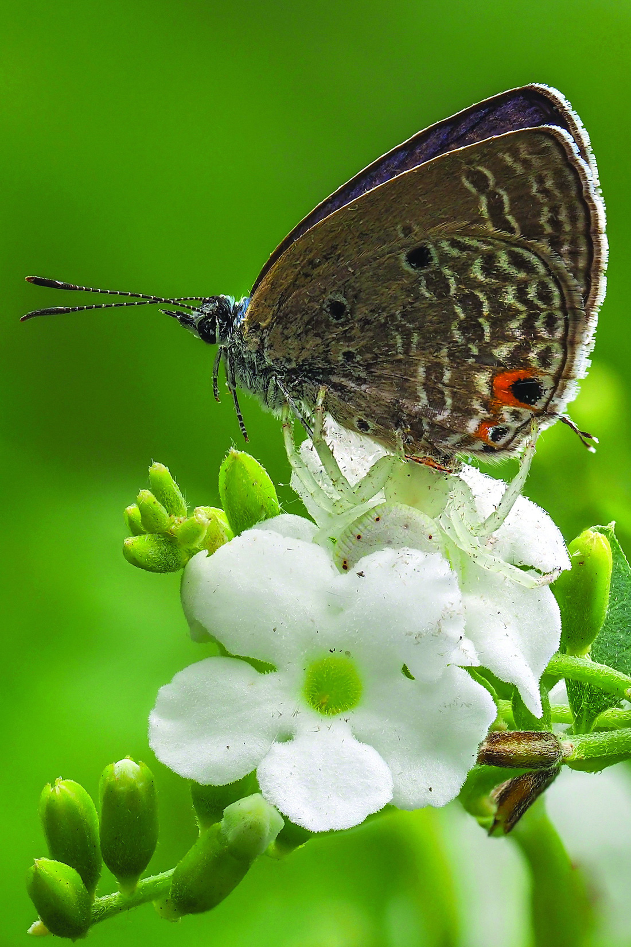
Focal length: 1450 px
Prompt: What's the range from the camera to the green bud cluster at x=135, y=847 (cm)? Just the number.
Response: 5.5

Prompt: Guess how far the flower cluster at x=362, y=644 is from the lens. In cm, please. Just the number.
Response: 5.4

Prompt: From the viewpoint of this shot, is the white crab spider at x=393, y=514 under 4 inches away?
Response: yes

